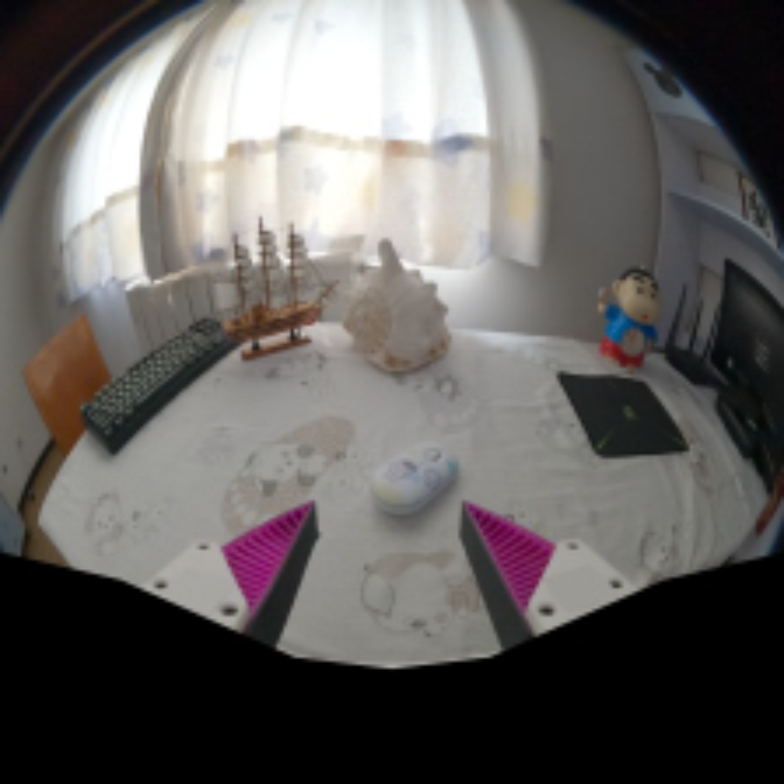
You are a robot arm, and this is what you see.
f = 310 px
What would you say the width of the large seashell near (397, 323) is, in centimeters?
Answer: Around 17.5 cm across.
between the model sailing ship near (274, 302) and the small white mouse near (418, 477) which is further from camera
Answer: The model sailing ship lies farther out.
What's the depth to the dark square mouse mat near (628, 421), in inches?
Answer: I'd say 15.2 in.
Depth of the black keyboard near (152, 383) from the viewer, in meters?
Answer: 0.362 m from the camera.
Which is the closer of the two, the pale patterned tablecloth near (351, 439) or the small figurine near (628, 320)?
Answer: It's the pale patterned tablecloth.
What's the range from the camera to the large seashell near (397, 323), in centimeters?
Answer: Its depth is about 45.7 cm.
